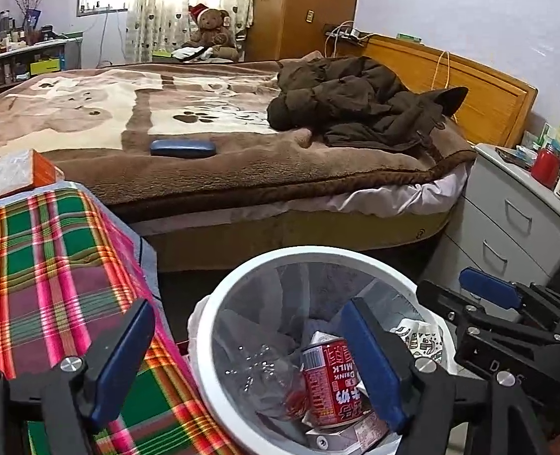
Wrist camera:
**Say the depth of the bed at (177, 128). Answer in cm. Just the number.**
74

**Say the depth of the plaid table at (43, 257). Answer in cm. Just the number.**
25

**Say the depth of the spot at pixel (111, 375). Answer in cm. Just the number.**
7

